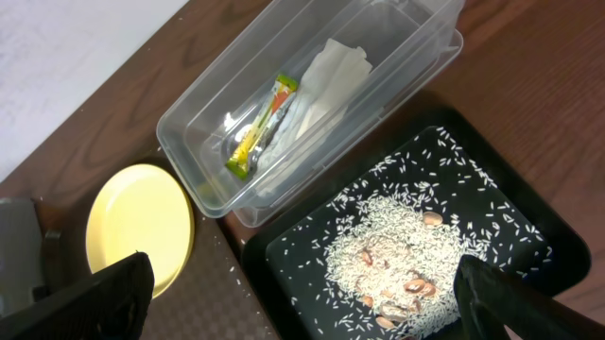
remaining fingertip advance to the pale-yellow plate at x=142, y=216 (cm): 29.5
forward distance from the jaw tips along the gripper's axis to the black tray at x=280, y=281 (cm): 19.7
L/R of the pale-yellow plate w.r.t. gripper: left
the black tray lateral displacement relative to the gripper (cm): 2.4 left
